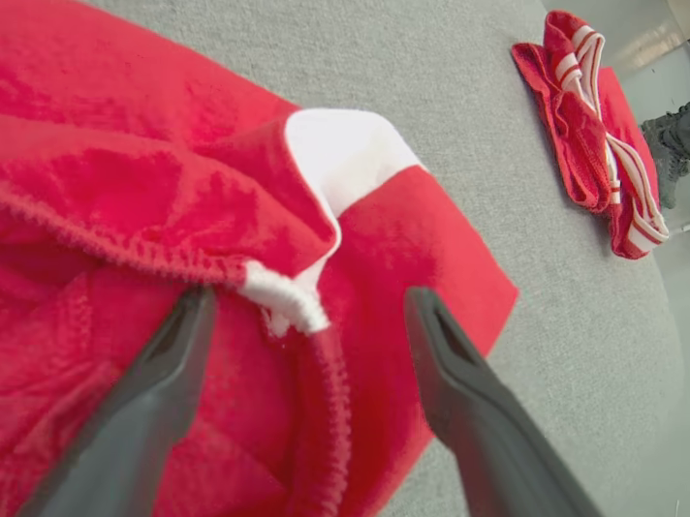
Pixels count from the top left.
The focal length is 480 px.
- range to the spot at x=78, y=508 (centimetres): 6
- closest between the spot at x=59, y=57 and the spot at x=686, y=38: spot at x=59, y=57
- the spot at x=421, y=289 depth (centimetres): 10
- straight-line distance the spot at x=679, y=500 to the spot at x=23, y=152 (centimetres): 171
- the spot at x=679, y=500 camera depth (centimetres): 131
